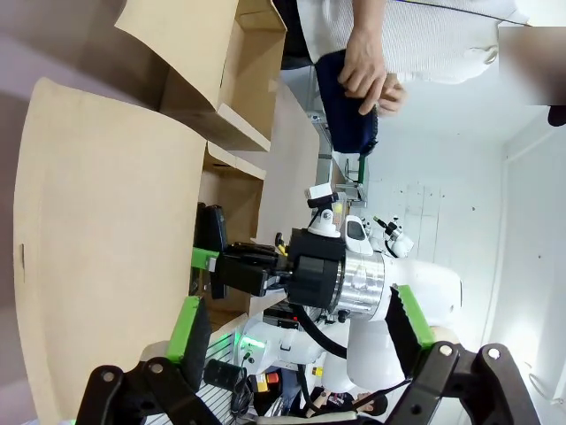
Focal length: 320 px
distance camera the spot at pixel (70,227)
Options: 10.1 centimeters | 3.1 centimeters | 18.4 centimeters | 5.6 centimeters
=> 18.4 centimeters
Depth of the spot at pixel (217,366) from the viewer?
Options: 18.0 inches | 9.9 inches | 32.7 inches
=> 32.7 inches
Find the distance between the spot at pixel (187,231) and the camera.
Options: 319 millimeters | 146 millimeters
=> 319 millimeters
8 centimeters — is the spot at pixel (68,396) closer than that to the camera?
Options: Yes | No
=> No
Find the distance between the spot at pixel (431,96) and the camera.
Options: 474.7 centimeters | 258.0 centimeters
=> 258.0 centimeters
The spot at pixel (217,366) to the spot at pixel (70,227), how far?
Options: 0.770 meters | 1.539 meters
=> 0.770 meters
